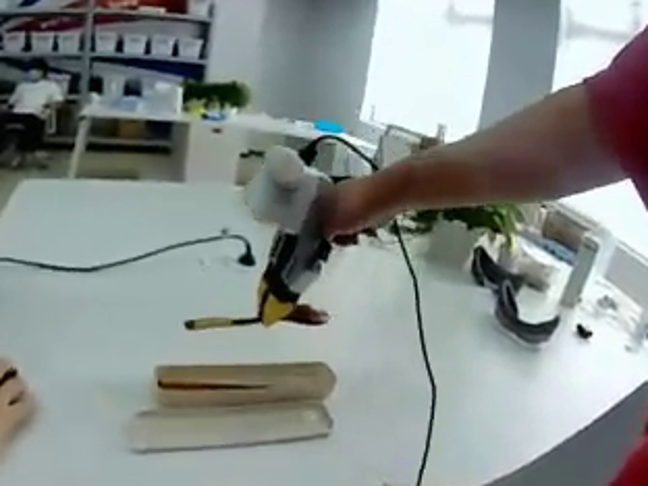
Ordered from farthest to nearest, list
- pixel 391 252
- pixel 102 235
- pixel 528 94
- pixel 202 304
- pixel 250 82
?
pixel 250 82 > pixel 528 94 > pixel 391 252 > pixel 102 235 > pixel 202 304

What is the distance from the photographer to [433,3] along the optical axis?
147.42 inches

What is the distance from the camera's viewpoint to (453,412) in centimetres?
60.6

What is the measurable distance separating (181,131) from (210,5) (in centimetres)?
314.2

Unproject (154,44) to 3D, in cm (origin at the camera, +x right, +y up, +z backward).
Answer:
(-208.4, 275.8, -522.4)

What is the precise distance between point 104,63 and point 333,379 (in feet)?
19.202

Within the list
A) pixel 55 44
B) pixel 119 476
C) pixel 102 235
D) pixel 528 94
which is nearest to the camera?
pixel 119 476

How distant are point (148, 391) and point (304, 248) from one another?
0.838 ft

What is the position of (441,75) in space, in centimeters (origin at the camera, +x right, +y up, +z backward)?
(116.1, 150.4, -374.8)

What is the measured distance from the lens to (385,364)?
67.7cm

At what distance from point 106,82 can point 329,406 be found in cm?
570.5

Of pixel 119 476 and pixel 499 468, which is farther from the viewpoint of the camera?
pixel 499 468

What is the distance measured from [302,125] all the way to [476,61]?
5.769ft

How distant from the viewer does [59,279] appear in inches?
25.38

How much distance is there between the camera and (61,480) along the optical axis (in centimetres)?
31.6

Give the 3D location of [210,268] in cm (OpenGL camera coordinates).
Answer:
(-21.7, -4.9, -82.2)

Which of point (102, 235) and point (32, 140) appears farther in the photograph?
point (32, 140)

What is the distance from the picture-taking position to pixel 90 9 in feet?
15.318

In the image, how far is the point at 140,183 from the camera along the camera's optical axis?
4.101 ft

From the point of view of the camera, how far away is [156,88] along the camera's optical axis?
137.19 inches

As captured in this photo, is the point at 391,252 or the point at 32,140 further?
the point at 32,140

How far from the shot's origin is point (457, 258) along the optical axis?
1227 mm

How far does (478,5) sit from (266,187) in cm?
374.4
